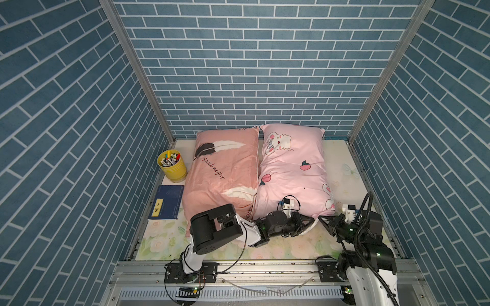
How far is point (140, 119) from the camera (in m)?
0.93
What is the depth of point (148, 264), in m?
0.78
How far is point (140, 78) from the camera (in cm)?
91.8
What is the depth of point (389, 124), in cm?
92.3
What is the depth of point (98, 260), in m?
0.68
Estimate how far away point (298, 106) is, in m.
1.08
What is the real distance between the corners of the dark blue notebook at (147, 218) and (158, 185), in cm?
17.6
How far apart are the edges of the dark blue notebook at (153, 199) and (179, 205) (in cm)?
13.4
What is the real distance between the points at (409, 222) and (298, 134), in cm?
67.4
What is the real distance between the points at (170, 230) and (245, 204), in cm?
36.4
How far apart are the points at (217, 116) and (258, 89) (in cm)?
30.2
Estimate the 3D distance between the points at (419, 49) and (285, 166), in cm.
73.5
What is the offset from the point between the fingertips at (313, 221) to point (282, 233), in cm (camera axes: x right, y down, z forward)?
-13.8, 3.0, -5.3
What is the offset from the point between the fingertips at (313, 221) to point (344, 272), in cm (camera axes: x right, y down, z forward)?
8.0, 14.9, -10.2
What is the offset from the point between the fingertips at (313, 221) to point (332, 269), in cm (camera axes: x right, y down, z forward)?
6.6, 18.5, -2.3
